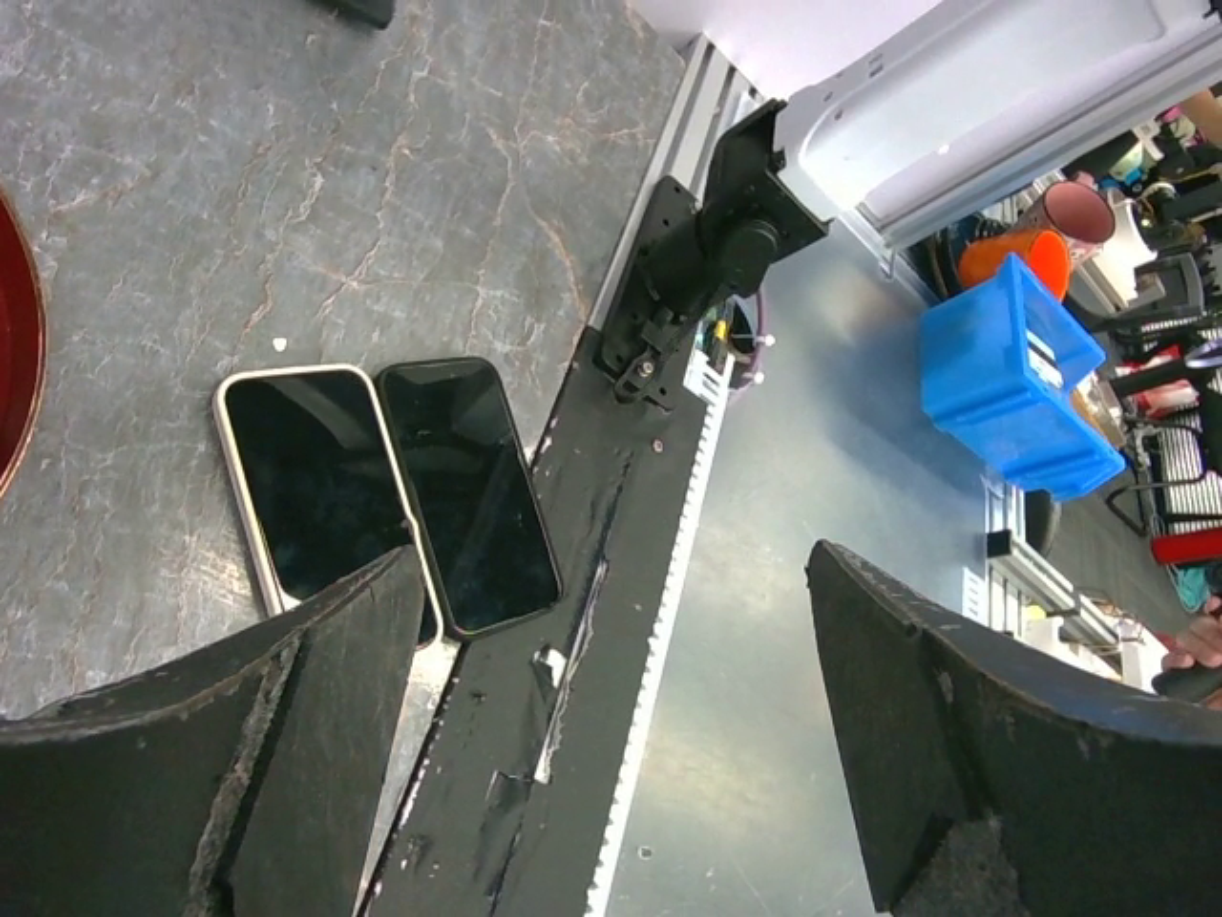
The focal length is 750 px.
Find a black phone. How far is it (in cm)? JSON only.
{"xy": [455, 440], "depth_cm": 40.5}
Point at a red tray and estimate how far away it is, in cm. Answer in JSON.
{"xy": [23, 319], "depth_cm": 28.9}
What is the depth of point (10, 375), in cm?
28.9
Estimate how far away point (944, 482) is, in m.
0.75
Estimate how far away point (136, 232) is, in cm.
34.2
